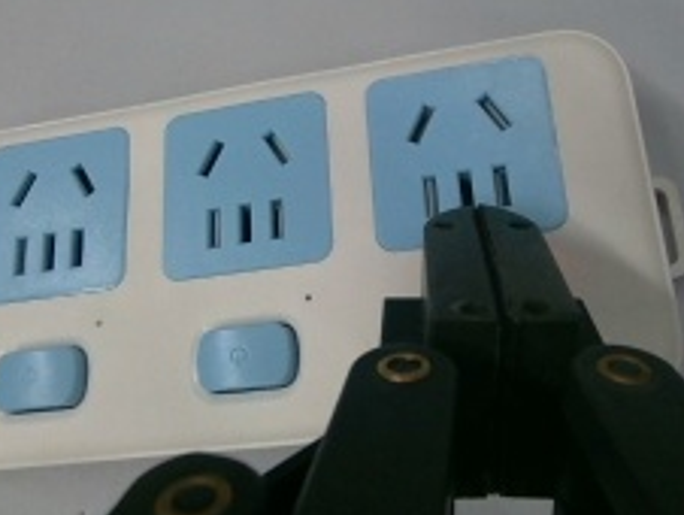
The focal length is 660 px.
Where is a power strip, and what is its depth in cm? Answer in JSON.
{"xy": [125, 268], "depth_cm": 12.6}
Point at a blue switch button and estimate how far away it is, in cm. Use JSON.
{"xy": [246, 358], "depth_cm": 11.6}
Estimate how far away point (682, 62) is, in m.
0.147
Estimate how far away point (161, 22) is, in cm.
17.7
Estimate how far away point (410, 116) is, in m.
0.123
